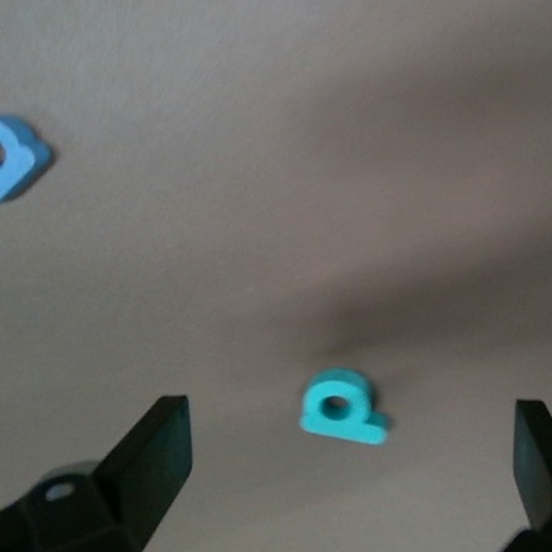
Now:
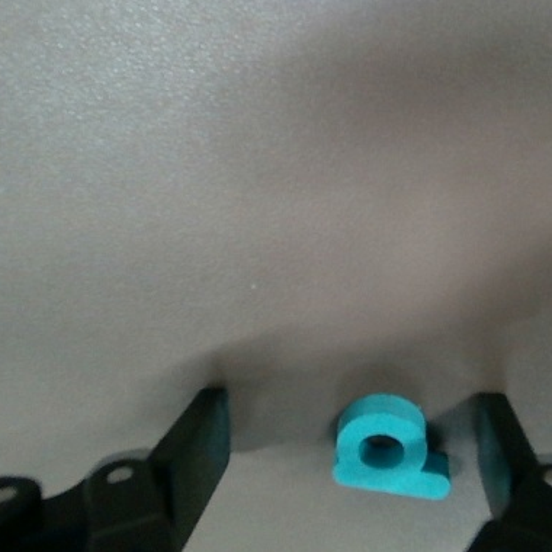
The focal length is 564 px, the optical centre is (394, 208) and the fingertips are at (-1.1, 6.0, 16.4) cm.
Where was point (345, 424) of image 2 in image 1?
[310, 388]
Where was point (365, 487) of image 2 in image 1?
[321, 433]
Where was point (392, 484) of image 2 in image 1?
[342, 431]
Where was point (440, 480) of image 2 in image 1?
[380, 430]
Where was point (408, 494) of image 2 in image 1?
[354, 439]
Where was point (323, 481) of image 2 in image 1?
[291, 428]
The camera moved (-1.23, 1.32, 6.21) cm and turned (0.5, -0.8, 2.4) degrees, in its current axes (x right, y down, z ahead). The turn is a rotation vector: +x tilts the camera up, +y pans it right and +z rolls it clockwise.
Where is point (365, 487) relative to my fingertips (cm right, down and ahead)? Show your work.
In image 1: (321, 433)
Lens distortion: small
Without the rotation = (321, 433) rotated by (-0.5, 0.8, -2.4) degrees = (338, 441)
Parallax in y = 441 − 487 = -46 px
Pixels from centre = 441 − 208 = 233 px
Depth = (focal length × move down − pixels from centre × move ahead) ÷ parallax = (564 × 1.32 − 233 × 6.21) ÷ (-46) = (744.48 − 1446.93) ÷ (-46) = -702.45 ÷ (-46) = 15.3 cm
Right of the camera = (x − centre x) × depth ÷ focal length = (365 − 394) × 15.3 ÷ 564 = -0.8 cm
Down from the camera = (y − centre y) × depth ÷ focal length = (487 − 208) × 15.3 ÷ 564 = 7.6 cm
Offset = (right, down, depth) − fingertips = (-0.8, 7.6, 15.3) − (-1.1, 6.0, 16.4) = (0.3, 1.6, -1.1) cm
Between the fingers? maybe
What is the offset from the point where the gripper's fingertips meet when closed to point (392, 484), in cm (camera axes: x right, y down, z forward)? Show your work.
In image 1: (342, 431)
Lens distortion: small
Without the rotation = (342, 431) rotated by (-0.5, 0.8, -2.4) degrees = (359, 438)
Parallax in y = 438 − 484 = -46 px
Pixels from centre = 438 − 208 = 230 px
Depth = (focal length × move down − pixels from centre × move ahead) ÷ parallax = (564 × 1.32 − 230 × 6.21) ÷ (-46) = (744.48 − 1428.3) ÷ (-46) = -683.82 ÷ (-46) = 14.9 cm
Right of the camera = (x − centre x) × depth ÷ focal length = (392 − 394) × 14.9 ÷ 564 = -0.1 cm
Down from the camera = (y − centre y) × depth ÷ focal length = (484 − 208) × 14.9 ÷ 564 = 7.3 cm
Offset = (right, down, depth) − fingertips = (-0.1, 7.3, 14.9) − (-1.1, 6.0, 16.4) = (1.0, 1.3, -1.5) cm
Between the fingers? maybe
